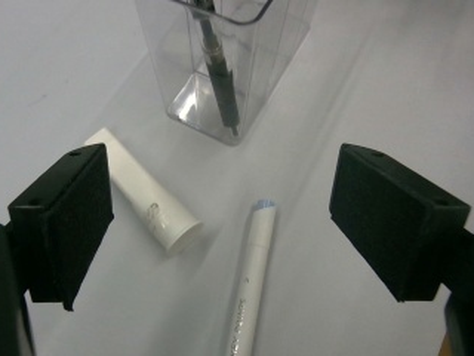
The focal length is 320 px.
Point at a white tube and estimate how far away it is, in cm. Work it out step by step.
Location: (242, 325)
Edge pixels: (240, 276), (263, 280)
Apparent size = sqrt((263 - 240)**2 + (280 - 276)**2) = 23 px
Real size ~ 1.3 cm
Distance = focal length * real size / apparent size = 320 * 1.3 / 23 = 18.1 cm
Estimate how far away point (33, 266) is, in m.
0.073
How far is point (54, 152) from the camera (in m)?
0.226
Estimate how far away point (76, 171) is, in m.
0.087
